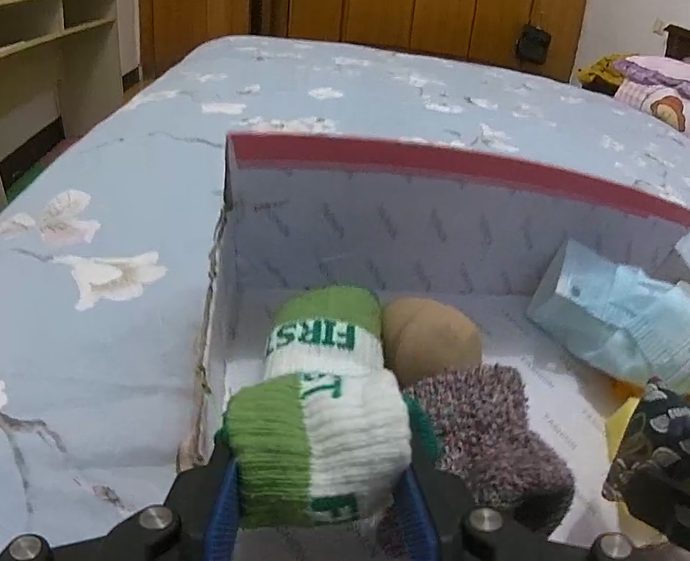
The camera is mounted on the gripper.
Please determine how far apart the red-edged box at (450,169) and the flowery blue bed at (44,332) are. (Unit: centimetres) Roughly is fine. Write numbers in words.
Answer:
Twenty-two centimetres.
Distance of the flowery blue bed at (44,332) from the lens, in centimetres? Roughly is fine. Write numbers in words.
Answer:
Nineteen centimetres.
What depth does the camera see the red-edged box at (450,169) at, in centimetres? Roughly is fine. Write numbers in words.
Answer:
Twenty centimetres.
